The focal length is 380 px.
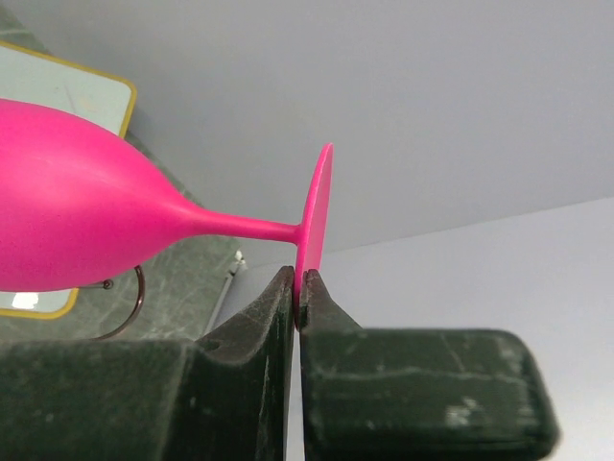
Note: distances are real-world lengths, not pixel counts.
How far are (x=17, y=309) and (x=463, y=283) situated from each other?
1.672ft

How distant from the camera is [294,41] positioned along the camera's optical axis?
0.449 meters

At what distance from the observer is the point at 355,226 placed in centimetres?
64.1

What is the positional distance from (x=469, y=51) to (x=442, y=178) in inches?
6.84

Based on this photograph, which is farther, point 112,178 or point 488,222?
point 488,222

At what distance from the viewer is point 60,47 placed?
52.6 centimetres

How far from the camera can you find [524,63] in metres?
0.409

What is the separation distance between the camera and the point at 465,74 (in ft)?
1.410

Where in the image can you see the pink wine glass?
(78, 212)

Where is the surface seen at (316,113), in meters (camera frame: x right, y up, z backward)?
(0.003, 0.155, -0.514)

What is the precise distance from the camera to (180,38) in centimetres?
47.9

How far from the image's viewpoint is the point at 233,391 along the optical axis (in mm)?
48

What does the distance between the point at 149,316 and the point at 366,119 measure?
43.5 centimetres

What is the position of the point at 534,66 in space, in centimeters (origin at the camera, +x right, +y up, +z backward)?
(24.1, 17.6, -40.8)

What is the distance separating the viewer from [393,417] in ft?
0.097

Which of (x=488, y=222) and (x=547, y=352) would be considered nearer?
(x=547, y=352)

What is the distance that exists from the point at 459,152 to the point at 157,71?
42.8 cm

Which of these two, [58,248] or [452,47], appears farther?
[452,47]
